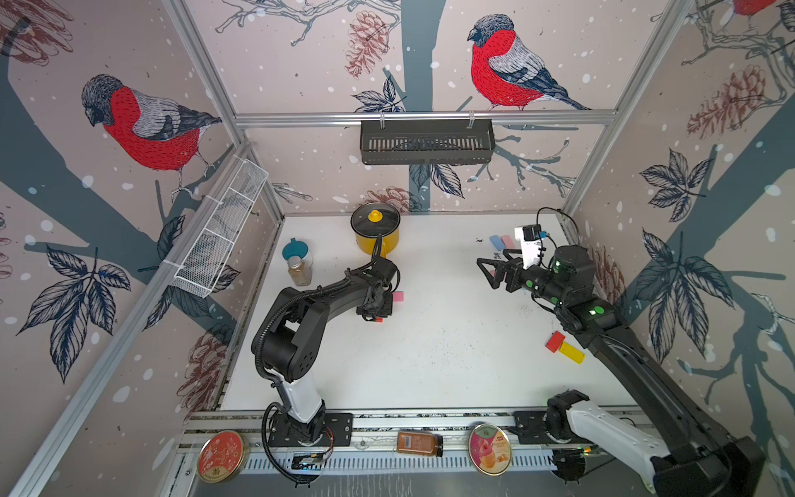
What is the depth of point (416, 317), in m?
0.945
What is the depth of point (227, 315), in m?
0.940
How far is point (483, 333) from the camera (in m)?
0.928
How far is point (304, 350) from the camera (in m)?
0.478
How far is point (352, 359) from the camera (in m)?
0.862
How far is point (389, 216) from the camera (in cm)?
108.9
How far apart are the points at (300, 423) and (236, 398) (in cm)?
29.9
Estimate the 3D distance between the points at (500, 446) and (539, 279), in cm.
40.4
